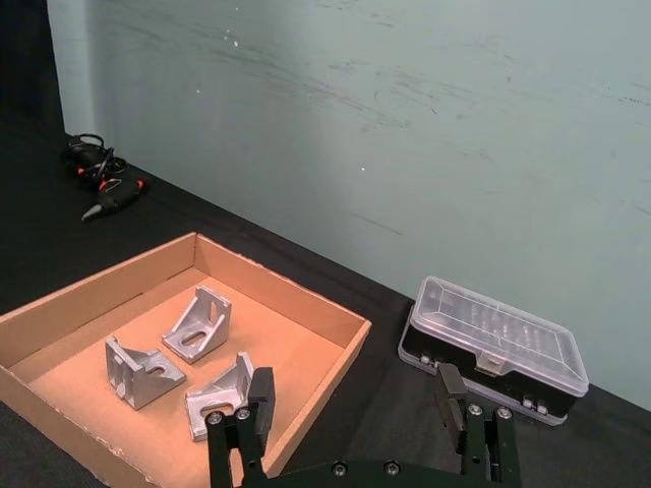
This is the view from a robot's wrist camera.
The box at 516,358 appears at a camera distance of 345 millimeters.
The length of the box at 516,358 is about 156 millimeters.
